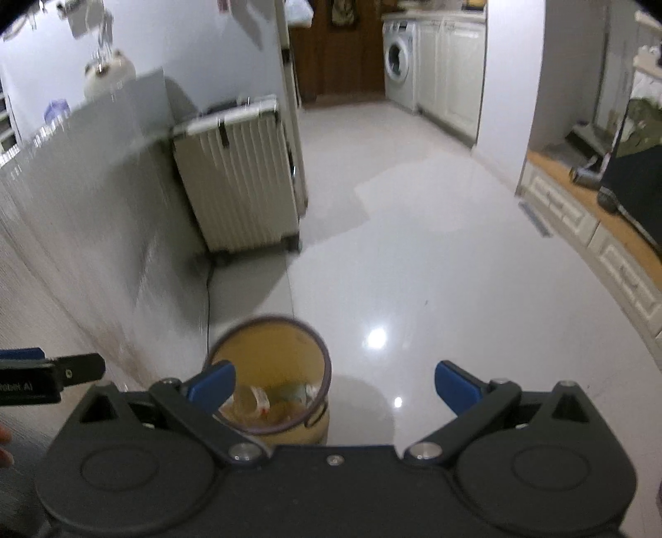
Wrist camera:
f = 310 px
Of the two, the spot at (117, 197) and the spot at (320, 204), the farther is the spot at (320, 204).
Straight-line distance, the spot at (327, 103) to the spot at (117, 197): 2.74 meters.
Depth comparison of the spot at (378, 383) and the spot at (337, 284): the farther is the spot at (337, 284).
By my estimate, the spot at (553, 239) is 1.10 meters from the camera.
Given the spot at (125, 340) and the spot at (327, 103), the farther one from the lens is the spot at (327, 103).
distance from the spot at (320, 204) to the spot at (553, 239) is roughly 1.07 meters
